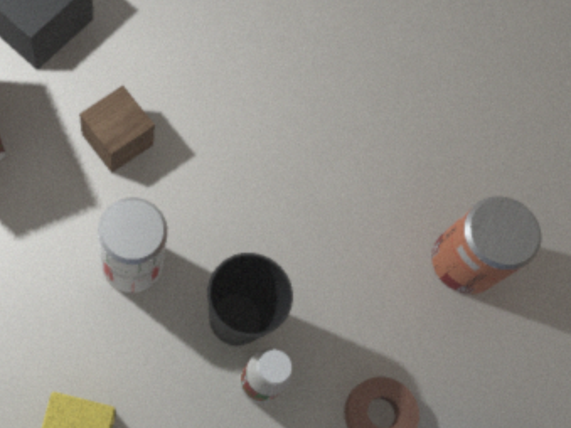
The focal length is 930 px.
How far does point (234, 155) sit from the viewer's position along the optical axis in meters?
1.030

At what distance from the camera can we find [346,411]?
95.2cm

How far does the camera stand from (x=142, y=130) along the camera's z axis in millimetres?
960

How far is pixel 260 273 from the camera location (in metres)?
0.912

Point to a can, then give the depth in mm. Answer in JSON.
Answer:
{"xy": [132, 243], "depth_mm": 854}

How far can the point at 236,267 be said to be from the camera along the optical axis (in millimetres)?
899

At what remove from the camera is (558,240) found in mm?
1060

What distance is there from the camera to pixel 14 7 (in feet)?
3.151

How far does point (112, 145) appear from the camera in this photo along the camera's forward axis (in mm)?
950

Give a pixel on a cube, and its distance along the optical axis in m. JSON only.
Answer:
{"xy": [117, 128], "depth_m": 0.956}
